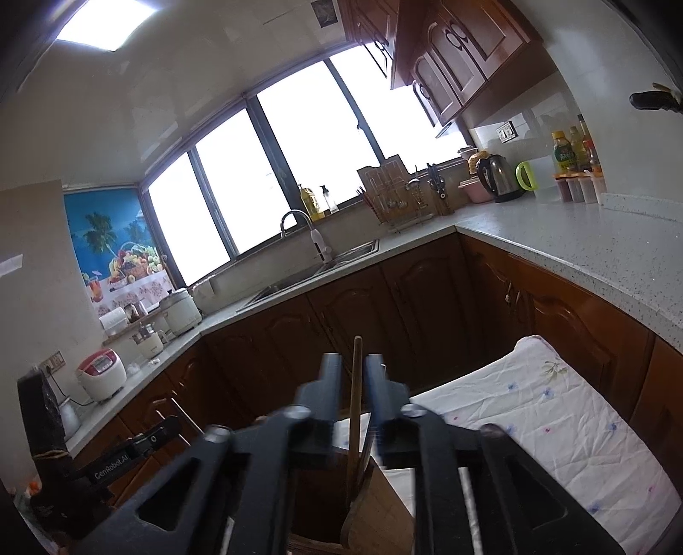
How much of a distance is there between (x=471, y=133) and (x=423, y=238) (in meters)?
1.096

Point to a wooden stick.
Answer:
(355, 397)

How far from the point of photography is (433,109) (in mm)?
1066

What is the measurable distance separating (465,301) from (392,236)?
0.524 metres

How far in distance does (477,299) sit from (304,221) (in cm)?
113.0

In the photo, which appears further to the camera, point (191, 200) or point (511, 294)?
point (191, 200)

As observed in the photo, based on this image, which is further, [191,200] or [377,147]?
[191,200]

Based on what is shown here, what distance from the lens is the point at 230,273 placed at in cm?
180.1

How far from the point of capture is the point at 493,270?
2.396 feet

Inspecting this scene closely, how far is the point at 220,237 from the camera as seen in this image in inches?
73.98

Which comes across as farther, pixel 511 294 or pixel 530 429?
pixel 511 294

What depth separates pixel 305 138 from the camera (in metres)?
1.603

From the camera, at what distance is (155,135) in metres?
1.325

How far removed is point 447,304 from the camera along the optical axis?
1105 millimetres

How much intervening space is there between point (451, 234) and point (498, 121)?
31.04 inches

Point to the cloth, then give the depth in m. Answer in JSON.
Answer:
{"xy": [547, 414], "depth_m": 0.218}

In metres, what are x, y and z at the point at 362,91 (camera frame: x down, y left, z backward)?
(-1.408, -0.112, -1.443)

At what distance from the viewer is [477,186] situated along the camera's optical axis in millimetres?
1148

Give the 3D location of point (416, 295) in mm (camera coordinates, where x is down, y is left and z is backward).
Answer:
(10, -302, -1108)

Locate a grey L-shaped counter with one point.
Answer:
(576, 239)
